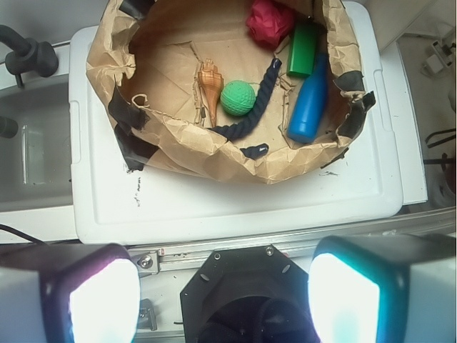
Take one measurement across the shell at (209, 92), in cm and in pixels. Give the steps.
Actual span ~ 2.4 cm
Opposite edges: (202, 95), (222, 88)
Span in the image = sqrt((222 - 202)**2 + (95 - 88)**2) = 21 px
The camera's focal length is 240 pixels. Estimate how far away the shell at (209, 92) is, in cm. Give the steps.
Depth = focal length * actual span / span in the image = 240 * 2.4 / 21 = 27.4 cm
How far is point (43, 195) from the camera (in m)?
0.31
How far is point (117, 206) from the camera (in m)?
0.29
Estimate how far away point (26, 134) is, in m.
0.32
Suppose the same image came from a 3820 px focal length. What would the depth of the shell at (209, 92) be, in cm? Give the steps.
Depth = focal length * actual span / span in the image = 3820 * 2.4 / 21 = 436.6 cm
